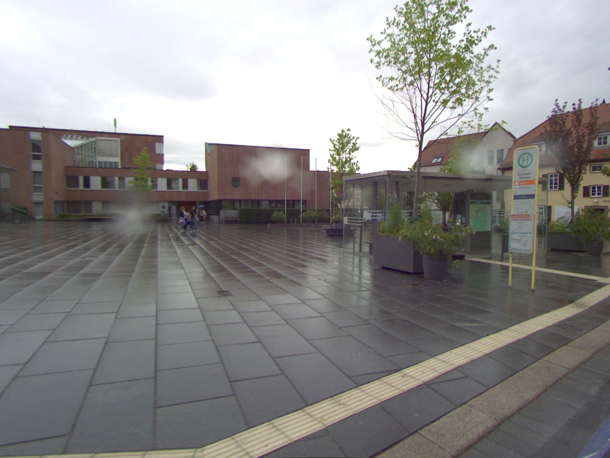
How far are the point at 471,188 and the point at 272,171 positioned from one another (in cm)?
3741

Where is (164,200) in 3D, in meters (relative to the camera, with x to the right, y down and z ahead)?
(-19.86, -3.84, 54.54)

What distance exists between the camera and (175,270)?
9281 millimetres

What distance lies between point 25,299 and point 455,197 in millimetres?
14151

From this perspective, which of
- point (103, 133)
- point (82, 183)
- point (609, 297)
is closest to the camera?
point (609, 297)

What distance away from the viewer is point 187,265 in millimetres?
9946

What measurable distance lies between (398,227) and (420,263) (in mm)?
1228

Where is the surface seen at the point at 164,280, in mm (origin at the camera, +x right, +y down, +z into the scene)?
(-2864, 1005, 7865)

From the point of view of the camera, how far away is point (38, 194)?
142 ft

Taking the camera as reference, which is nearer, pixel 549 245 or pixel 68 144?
pixel 549 245

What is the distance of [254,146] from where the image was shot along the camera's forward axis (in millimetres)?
48830

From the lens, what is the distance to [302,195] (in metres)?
51.4

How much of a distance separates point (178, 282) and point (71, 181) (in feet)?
179

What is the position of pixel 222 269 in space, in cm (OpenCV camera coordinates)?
(-205, 98, 957)

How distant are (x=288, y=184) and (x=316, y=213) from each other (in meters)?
6.51

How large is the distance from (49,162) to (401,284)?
4751 centimetres

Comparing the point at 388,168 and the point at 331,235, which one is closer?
the point at 388,168

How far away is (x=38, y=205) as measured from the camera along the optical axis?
4364 cm

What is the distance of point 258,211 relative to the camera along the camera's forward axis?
47.1 metres

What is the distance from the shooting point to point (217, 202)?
4827 cm

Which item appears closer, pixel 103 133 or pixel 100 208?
pixel 100 208

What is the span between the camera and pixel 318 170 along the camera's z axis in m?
54.6

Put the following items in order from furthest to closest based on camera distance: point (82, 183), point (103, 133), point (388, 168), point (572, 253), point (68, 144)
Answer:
point (103, 133), point (68, 144), point (82, 183), point (572, 253), point (388, 168)
